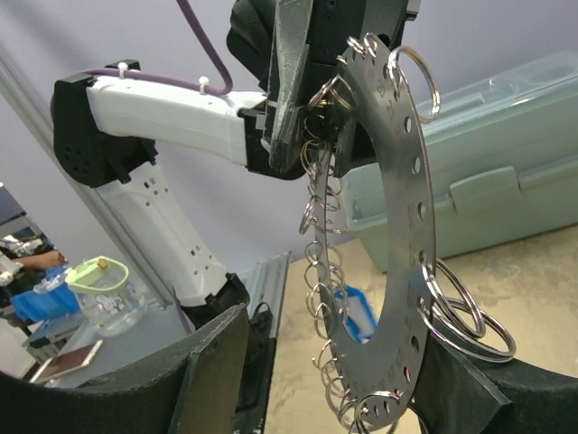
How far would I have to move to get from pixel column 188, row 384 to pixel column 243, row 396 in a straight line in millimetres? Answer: 532 mm
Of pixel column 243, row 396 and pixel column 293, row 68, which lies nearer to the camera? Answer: Pixel column 293, row 68
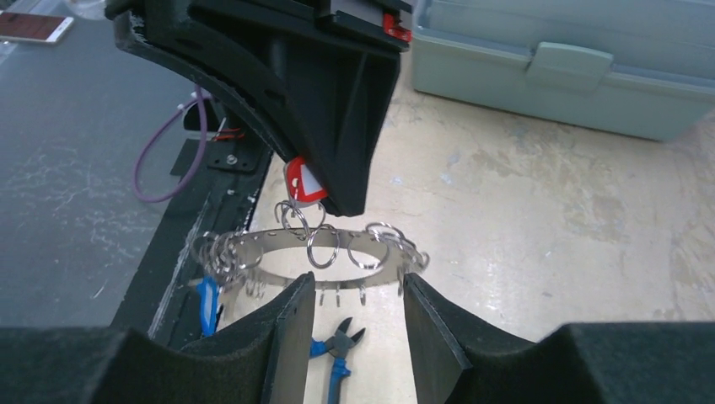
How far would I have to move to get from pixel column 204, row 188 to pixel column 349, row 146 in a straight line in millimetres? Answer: 382 mm
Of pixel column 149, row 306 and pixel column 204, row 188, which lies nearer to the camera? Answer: Pixel column 149, row 306
